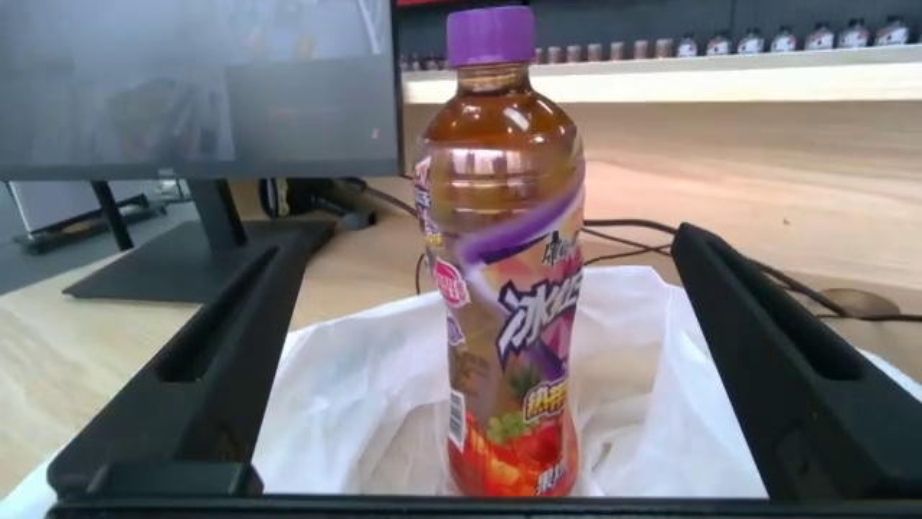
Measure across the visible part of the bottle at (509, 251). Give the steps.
True size ~ 5.8 cm
Edge pixels: (427, 251), (581, 251)
Size in the image = 581 - 427 = 154 px
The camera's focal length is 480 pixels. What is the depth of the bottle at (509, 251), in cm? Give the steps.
Distance = focal length * true size / size in the image = 480 * 5.8 / 154 = 18.1 cm
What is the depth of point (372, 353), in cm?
24.6
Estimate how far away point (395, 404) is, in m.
0.268
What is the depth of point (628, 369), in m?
0.243
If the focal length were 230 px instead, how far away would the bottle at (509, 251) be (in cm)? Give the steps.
Distance = focal length * true size / size in the image = 230 * 5.8 / 154 = 8.7 cm
